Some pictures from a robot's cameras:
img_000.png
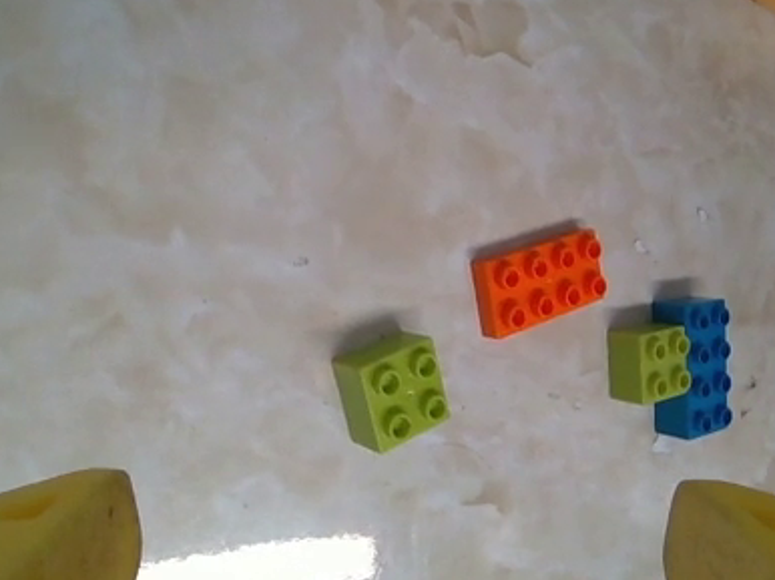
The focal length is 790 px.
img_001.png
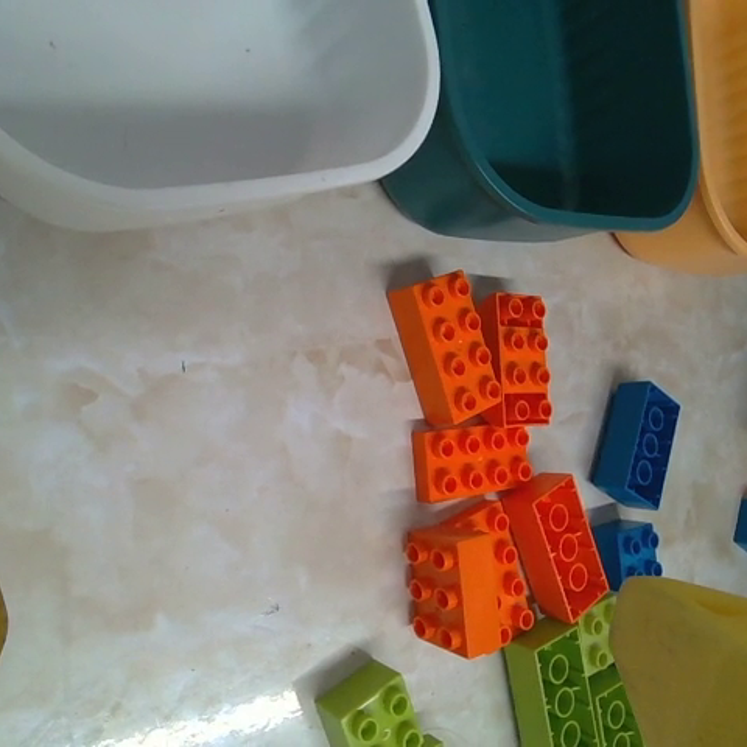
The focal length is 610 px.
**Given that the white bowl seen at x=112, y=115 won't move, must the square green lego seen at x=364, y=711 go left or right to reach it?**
left

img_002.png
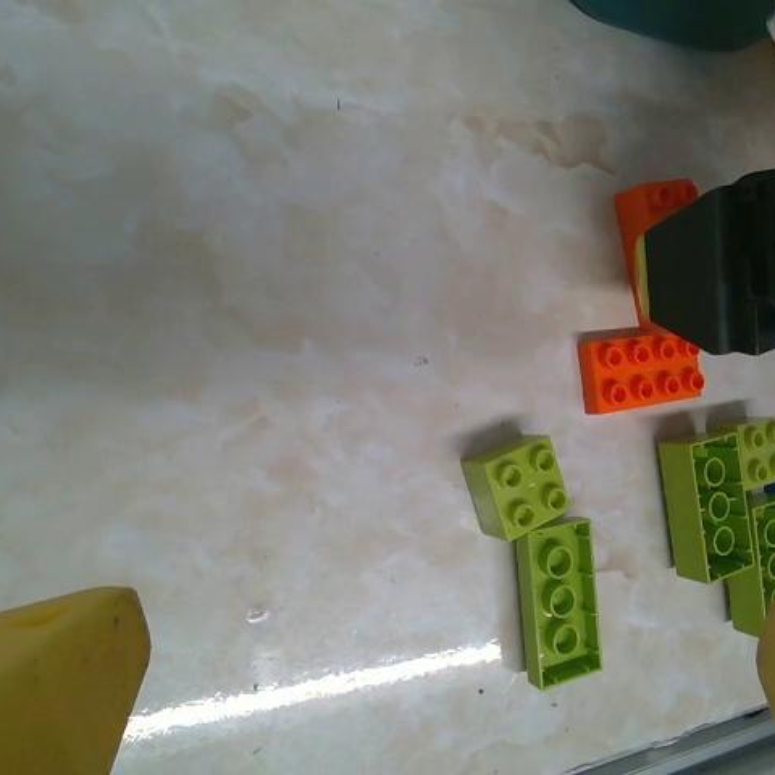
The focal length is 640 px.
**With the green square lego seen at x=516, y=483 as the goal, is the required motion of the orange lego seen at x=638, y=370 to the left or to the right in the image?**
left

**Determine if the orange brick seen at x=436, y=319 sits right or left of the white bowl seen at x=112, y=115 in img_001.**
right

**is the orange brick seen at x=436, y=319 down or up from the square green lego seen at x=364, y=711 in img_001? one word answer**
up

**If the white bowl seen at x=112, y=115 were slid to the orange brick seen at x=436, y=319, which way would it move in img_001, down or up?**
down

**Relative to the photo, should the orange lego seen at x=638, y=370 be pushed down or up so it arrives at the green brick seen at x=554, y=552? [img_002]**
down

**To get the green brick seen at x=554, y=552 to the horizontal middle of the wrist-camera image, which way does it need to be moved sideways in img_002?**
left

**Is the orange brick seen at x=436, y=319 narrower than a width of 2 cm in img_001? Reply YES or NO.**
NO

